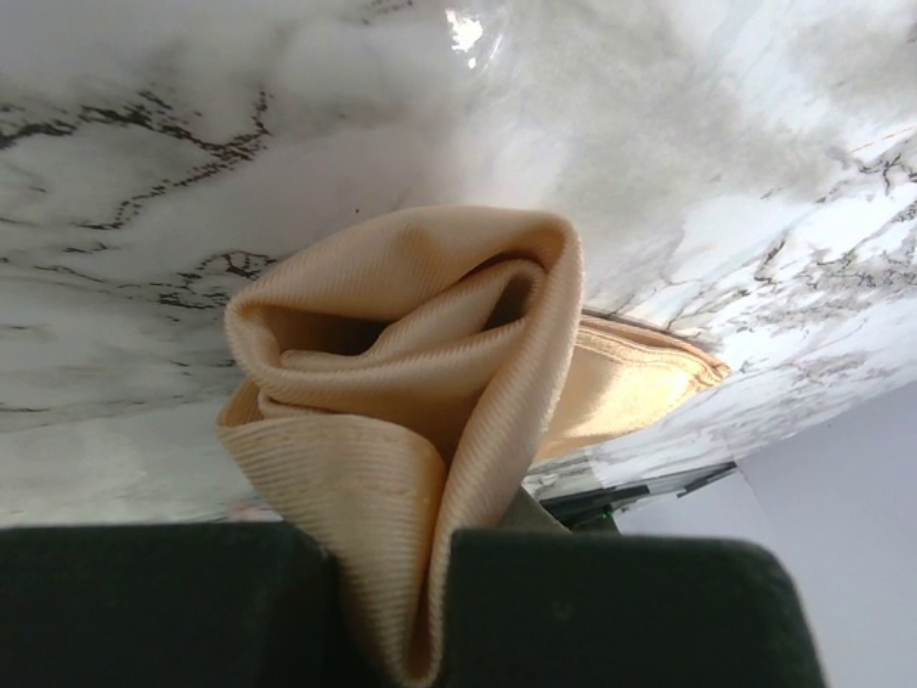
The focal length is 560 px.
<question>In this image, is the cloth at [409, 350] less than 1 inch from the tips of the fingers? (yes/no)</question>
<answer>No.</answer>
